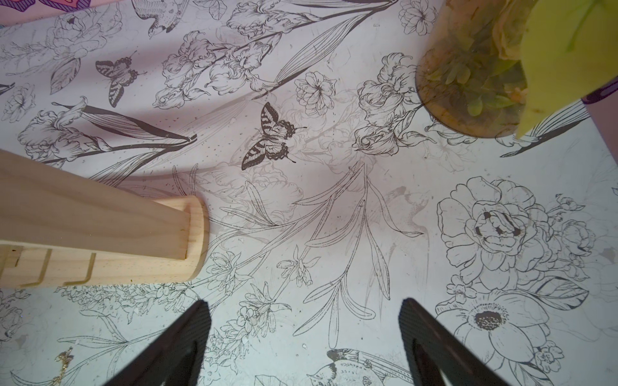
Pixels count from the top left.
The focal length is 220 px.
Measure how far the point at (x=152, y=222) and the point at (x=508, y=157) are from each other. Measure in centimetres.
About 36.3cm
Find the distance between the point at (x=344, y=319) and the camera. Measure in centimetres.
About 21.1cm
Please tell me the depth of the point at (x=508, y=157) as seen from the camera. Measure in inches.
About 9.2in
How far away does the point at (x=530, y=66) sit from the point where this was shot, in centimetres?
About 9.1cm
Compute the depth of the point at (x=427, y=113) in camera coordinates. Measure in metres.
About 0.259m
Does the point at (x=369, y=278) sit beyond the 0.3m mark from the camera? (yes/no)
No
